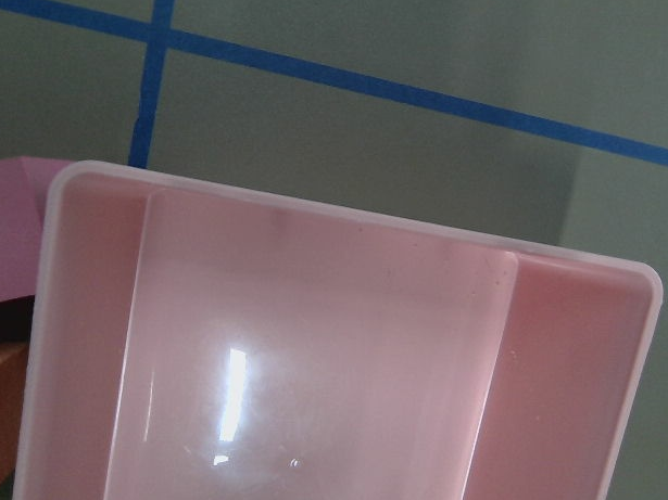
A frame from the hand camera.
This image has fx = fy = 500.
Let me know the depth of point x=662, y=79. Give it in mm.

About 302 millimetres.

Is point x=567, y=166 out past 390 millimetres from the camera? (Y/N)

N.

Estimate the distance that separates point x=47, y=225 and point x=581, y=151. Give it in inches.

About 11.2 inches.

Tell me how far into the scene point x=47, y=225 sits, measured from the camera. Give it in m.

About 0.175 metres.

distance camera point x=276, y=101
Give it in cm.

About 27.6 centimetres.

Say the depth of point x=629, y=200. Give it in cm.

About 31.1 centimetres.

